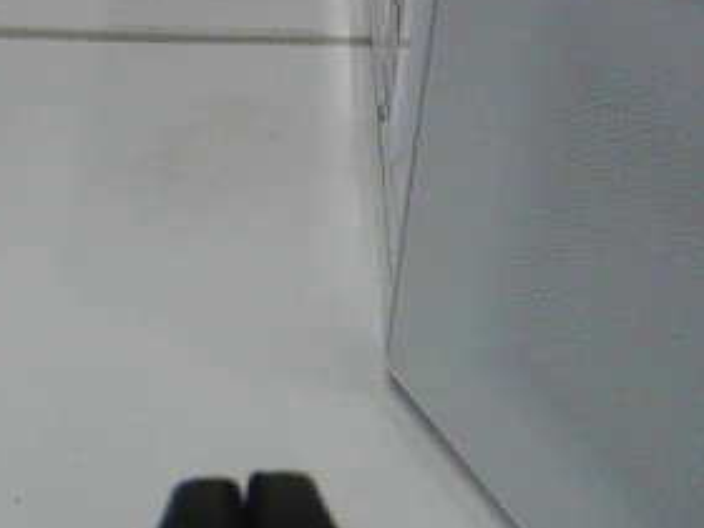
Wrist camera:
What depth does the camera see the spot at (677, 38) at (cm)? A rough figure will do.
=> About 30 centimetres
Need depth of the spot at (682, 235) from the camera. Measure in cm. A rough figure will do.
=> About 32 centimetres
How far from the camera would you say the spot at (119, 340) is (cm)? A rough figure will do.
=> About 50 centimetres
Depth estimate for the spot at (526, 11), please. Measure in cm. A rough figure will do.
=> About 34 centimetres
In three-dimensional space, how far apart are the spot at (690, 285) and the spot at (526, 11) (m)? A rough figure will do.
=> About 0.08 metres
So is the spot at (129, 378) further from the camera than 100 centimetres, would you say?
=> No
